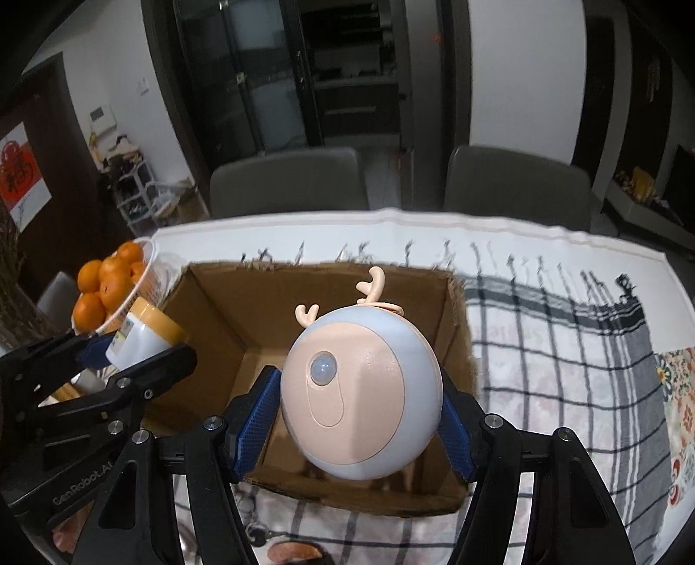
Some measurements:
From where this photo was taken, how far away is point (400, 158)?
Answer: Measured from the camera, point (400, 158) is 1.410 meters away.
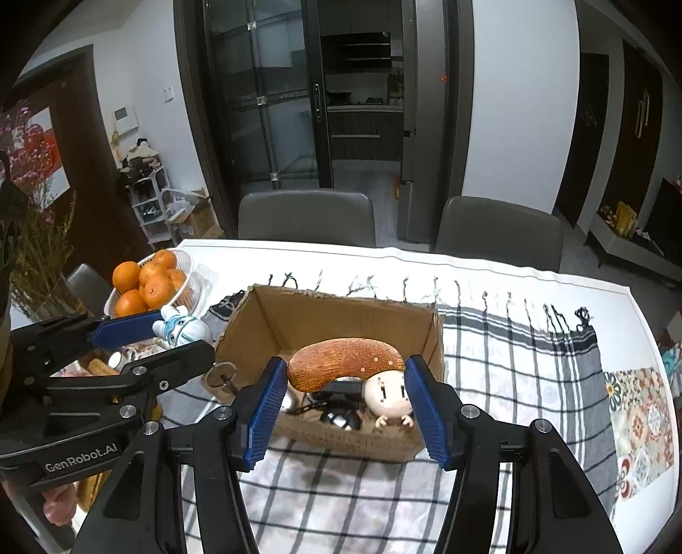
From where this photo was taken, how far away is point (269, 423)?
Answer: Measured from the camera, point (269, 423) is 0.089 meters away.
